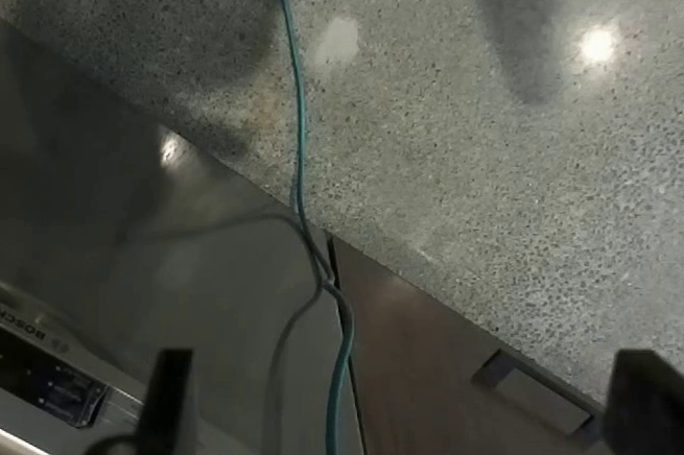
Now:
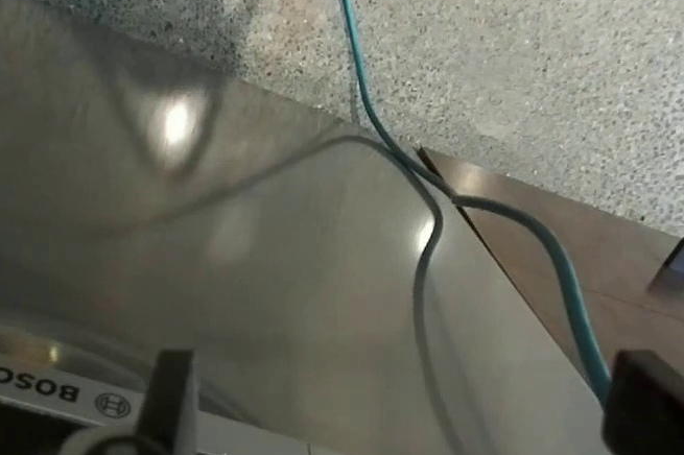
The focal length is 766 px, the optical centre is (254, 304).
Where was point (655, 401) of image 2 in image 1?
on the gripper
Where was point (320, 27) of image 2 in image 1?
[279, 128]
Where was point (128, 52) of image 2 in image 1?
[129, 116]
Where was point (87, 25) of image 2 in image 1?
[103, 86]
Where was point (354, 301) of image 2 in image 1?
[224, 331]
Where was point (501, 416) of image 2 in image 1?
[287, 418]
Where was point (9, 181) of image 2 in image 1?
[27, 207]
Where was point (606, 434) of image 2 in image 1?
on the gripper
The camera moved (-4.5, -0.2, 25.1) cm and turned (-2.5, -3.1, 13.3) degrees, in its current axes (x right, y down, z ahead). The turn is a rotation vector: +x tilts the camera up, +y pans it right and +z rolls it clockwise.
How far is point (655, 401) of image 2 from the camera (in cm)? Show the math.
In image 1: it moves with the camera, so can't triangulate
Depth by eye: about 14.1 cm
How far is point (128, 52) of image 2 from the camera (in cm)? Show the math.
In image 1: (129, 116)
Lens distortion: small
With the camera's turn undone = (129, 116) rotated by (2.5, 3.1, -13.3) degrees = (126, 112)
Shift in y = 112 - 52 = 60 px
Pixels from centre = 112 - 304 = -192 px
Depth = (focal length * move down - pixels from centre * move ahead) / shift = (766 * (-0.2) - (-192) * 25.1) / 60 = (-153.2 - (-4819.2)) / 60 = 4666 / 60 = 77.8 cm
